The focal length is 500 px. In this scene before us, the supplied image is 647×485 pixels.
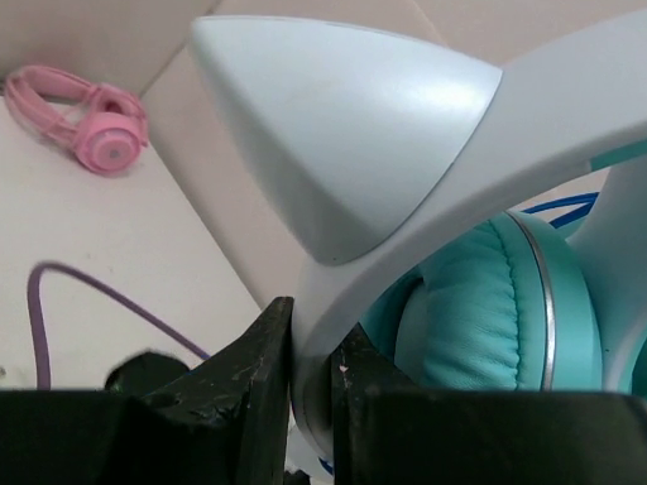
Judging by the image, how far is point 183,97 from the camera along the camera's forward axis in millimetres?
986

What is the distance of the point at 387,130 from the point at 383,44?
17 mm

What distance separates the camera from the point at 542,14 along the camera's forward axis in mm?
684

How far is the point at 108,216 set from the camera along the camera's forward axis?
2.590 feet

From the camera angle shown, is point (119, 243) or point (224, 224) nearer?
point (119, 243)

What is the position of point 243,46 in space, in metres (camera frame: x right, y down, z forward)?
(-0.014, -0.033, 0.085)

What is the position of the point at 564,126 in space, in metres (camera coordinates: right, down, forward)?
(0.035, -0.017, 0.072)

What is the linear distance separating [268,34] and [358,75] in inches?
0.68

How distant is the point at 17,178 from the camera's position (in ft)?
2.290

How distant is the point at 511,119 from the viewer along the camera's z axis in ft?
0.255

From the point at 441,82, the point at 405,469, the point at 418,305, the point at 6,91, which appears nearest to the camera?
the point at 405,469

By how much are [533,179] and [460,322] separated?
0.115ft

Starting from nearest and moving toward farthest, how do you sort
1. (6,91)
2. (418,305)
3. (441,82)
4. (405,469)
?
(405,469)
(441,82)
(418,305)
(6,91)

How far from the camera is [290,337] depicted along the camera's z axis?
123 millimetres

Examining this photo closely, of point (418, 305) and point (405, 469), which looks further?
point (418, 305)

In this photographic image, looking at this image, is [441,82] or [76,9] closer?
[441,82]

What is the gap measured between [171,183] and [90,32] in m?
0.289

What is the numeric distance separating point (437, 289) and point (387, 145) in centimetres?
3.7

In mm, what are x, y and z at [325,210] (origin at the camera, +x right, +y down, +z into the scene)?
(0, -5, 86)

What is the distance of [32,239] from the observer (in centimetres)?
65.9

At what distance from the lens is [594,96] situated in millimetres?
73

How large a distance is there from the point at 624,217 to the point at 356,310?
56 mm

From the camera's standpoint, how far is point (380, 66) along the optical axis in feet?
0.276
